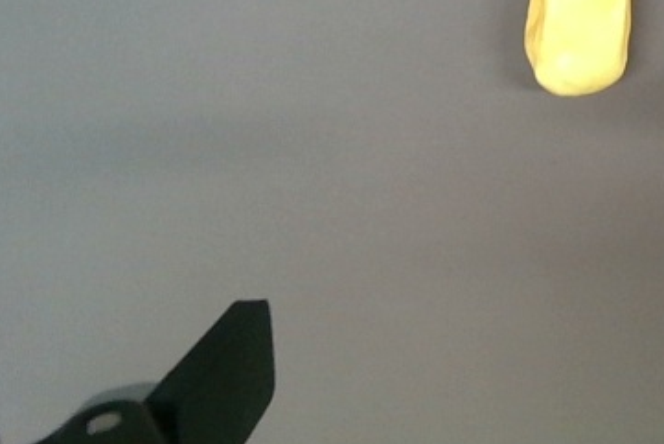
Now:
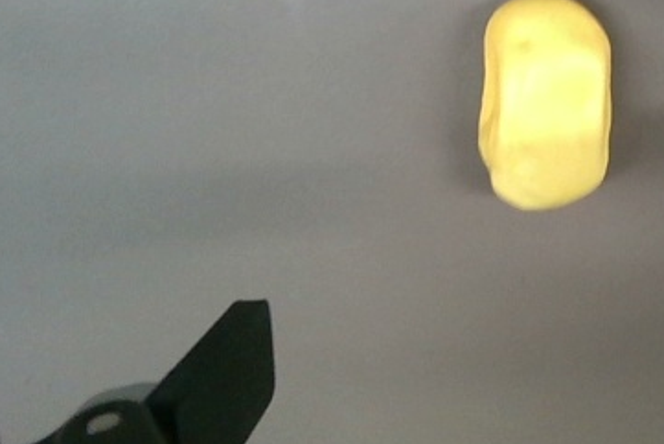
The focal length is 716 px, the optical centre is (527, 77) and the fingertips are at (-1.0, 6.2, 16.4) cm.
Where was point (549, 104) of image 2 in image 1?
[583, 9]
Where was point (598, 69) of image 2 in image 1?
out of view
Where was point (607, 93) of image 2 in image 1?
[629, 3]
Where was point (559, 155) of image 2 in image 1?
[590, 50]
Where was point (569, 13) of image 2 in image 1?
out of view
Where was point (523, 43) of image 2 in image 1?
out of view
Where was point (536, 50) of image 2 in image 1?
out of view
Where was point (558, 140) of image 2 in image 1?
[589, 38]
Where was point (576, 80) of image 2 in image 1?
out of view
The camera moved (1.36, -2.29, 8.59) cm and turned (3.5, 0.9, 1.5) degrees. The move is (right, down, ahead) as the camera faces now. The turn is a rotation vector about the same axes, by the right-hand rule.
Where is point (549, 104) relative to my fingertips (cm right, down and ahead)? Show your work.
In image 1: (583, 9)
Lens distortion: small
Corrected for the turn = (583, 9) rotated by (-3.5, -0.9, -1.5) degrees = (570, 52)
Parallax in y = 52 - 104 = -52 px
Pixels from centre = 52 - 77 = -25 px
Depth = (focal length × move down - pixels from centre × move ahead) / parallax = (716 × (-2.29) - (-25) × 8.59) / (-52) = (-1639.64 - (-214.75)) / (-52) = -1424.89 / (-52) = 27.4 cm
Right of the camera = (x - centre x) × depth / focal length = (549 - 527) × 27.4 / 716 = 0.8 cm
Down from the camera = (y - centre y) × depth / focal length = (104 - 77) × 27.4 / 716 = 1.0 cm
Offset = (right, down, depth) - fingertips = (0.8, 1.0, 27.4) - (-1.0, 6.2, 16.4) = (1.8, -5.2, 11.0) cm
If I closed now, would that point be between the fingertips? no
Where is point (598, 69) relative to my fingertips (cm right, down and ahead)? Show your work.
In image 1: out of view, so can't triangulate
Depth by eye ≈ 28.5 cm
Right of the camera = (x - centre x) × depth / focal length = (598 - 527) × 28.5 / 716 = 2.8 cm
Down from the camera = (y - centre y) × depth / focal length = (69 - 77) × 28.5 / 716 = -0.3 cm
Offset = (right, down, depth) - fingertips = (2.8, -0.3, 28.5) - (-1.0, 6.2, 16.4) = (3.8, -6.5, 12.1) cm
If I closed now, would that point be between the fingertips? no
